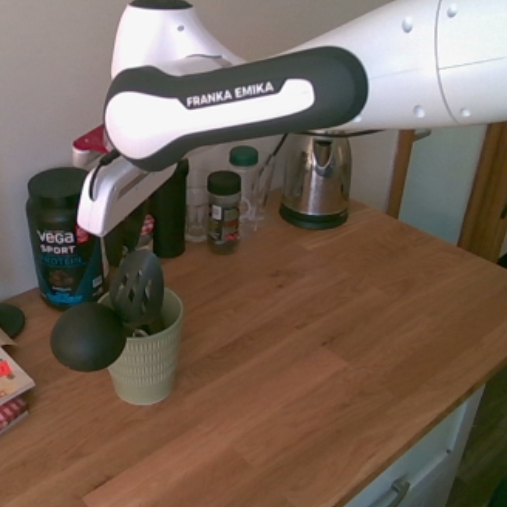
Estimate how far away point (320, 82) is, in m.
0.462
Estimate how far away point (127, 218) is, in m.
0.786
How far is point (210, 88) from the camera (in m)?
0.512
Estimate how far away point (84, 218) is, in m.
0.709
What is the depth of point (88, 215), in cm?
70.4
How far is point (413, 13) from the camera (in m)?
0.449
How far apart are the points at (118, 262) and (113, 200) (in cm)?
14.5
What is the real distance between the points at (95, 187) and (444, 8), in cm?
38.9
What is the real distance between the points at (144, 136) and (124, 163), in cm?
15.9
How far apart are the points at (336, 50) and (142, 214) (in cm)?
42.1
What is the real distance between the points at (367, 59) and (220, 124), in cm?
12.8
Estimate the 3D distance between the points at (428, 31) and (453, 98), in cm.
5.1
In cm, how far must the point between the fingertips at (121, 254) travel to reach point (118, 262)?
2.6
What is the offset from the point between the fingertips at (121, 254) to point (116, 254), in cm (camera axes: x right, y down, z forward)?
-0.4, -0.1, -3.3
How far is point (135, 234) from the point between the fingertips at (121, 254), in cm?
3.6
